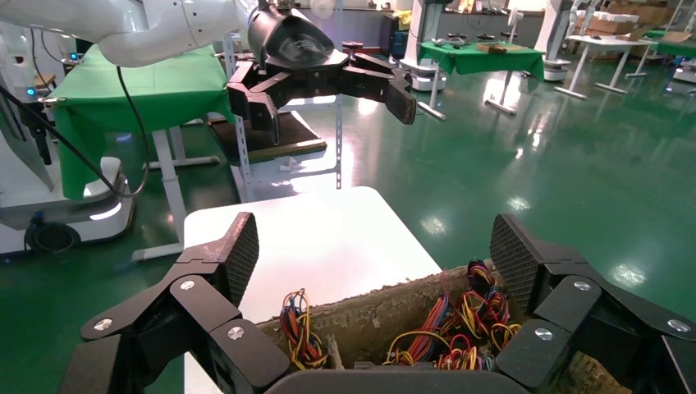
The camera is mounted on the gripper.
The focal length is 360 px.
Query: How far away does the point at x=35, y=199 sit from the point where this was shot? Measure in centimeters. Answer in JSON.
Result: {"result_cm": 160.7}
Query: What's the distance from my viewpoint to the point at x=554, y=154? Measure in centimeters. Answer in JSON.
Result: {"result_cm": 303.1}
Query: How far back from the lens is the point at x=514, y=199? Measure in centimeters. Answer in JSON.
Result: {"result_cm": 244.1}
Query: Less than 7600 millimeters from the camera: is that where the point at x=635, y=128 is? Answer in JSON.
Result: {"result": true}
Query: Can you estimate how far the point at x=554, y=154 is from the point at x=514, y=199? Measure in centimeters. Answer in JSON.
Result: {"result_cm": 93.5}
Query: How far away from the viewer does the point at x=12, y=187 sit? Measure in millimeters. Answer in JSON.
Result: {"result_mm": 1549}
